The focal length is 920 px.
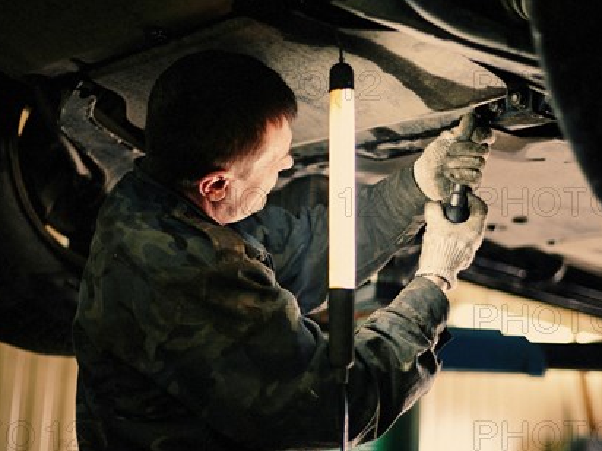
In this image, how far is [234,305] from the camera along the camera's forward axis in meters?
1.52

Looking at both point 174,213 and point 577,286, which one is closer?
point 174,213

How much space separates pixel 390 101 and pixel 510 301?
3.59m

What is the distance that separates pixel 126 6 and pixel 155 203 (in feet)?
1.15

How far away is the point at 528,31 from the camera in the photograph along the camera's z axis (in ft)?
4.98

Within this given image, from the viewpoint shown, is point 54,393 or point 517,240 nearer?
point 517,240

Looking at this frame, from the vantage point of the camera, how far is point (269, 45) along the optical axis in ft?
5.59

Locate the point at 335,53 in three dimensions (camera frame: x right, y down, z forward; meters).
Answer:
(0.06, -0.32, 1.70)

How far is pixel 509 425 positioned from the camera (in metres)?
5.53

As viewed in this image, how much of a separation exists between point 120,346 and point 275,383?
0.29 m

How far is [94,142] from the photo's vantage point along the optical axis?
2.11 m

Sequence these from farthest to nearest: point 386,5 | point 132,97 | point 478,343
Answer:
point 478,343 > point 132,97 > point 386,5

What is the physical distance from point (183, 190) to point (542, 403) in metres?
4.49

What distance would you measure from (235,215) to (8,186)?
589mm

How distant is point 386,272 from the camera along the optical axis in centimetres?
277

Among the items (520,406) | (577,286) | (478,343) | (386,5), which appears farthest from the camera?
(520,406)

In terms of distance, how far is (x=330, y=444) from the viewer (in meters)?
1.49

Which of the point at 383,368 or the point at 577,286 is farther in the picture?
the point at 577,286

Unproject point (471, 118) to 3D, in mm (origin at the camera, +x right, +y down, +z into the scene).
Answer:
(338, -212, 1828)

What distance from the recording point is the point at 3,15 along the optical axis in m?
1.75

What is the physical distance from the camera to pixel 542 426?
5.90 m

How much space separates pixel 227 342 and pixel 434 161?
0.63 metres

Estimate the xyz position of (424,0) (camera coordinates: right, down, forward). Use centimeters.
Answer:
(19, -35, 144)
